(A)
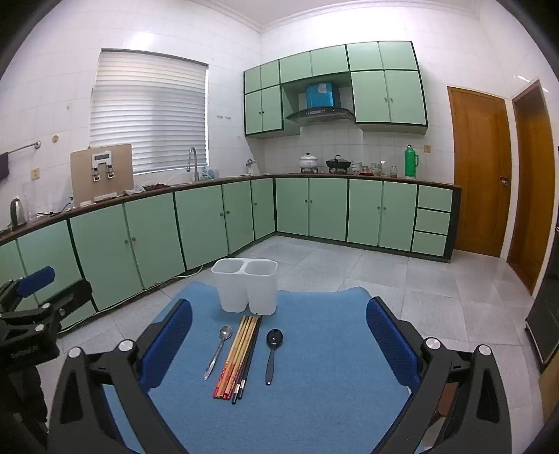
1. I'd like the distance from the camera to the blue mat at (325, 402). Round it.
roughly 26 cm
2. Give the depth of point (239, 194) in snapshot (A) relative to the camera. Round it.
roughly 216 cm
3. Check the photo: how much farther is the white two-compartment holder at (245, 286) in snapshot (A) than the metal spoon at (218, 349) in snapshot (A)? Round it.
roughly 10 cm
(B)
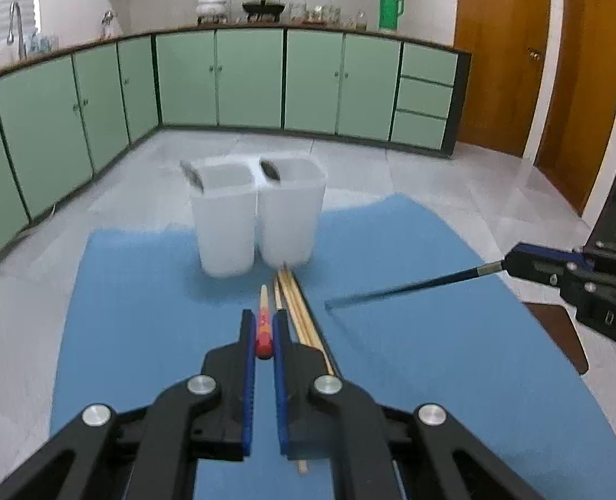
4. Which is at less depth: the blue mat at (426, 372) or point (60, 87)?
the blue mat at (426, 372)
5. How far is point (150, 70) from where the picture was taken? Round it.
roughly 196 cm
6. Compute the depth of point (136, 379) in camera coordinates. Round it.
roughly 27 cm
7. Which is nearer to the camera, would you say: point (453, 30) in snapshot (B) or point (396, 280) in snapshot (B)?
point (396, 280) in snapshot (B)
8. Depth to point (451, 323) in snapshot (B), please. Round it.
roughly 37 cm
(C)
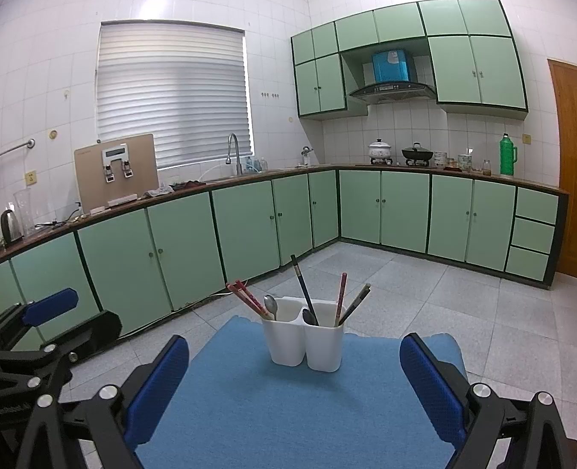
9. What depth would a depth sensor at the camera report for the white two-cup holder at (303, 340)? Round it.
roughly 45 cm
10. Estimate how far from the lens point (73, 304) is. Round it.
roughly 16 cm
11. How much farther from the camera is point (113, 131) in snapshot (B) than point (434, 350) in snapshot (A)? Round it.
163 cm
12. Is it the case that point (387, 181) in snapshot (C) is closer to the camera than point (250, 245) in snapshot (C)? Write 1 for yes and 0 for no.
0
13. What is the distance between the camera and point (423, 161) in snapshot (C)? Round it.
roughly 214 cm
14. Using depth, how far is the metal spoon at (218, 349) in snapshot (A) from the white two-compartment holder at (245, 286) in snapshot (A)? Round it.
roughly 16 cm
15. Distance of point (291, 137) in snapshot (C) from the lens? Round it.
roughly 282 cm
